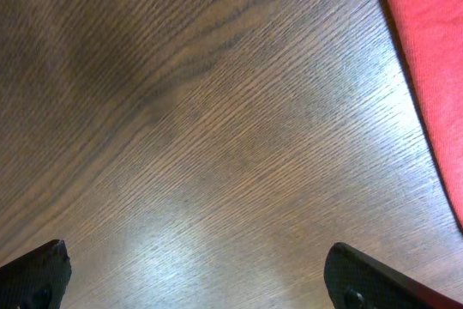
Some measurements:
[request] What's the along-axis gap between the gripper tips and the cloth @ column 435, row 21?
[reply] 0.066 m
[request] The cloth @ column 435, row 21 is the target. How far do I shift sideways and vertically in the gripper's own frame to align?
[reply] right by 0.107 m, up by 0.073 m
